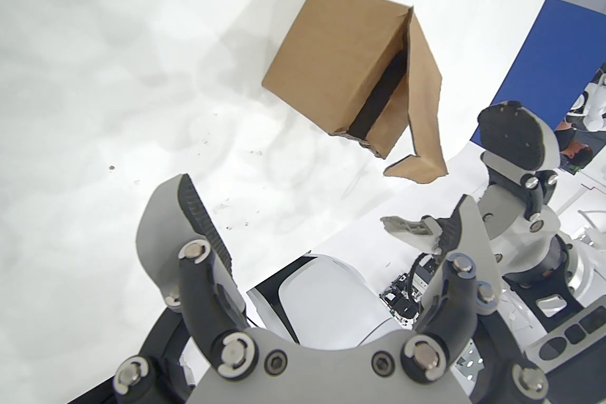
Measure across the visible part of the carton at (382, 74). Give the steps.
Physical span ~ 8.1 cm
Endpoints: (339, 136), (420, 23)
Span in the image = sqrt((420 - 339)**2 + (136 - 23)**2) = 139 px
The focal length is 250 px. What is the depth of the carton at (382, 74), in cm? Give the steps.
Distance from the camera = focal length * physical span / span in the image = 250 * 8.1 / 139 = 14.6 cm
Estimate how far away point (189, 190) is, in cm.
9.7
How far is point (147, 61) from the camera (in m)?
0.135
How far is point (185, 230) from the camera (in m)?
0.080
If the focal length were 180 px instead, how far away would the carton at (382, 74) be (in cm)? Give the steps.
Distance from the camera = focal length * physical span / span in the image = 180 * 8.1 / 139 = 10.5 cm
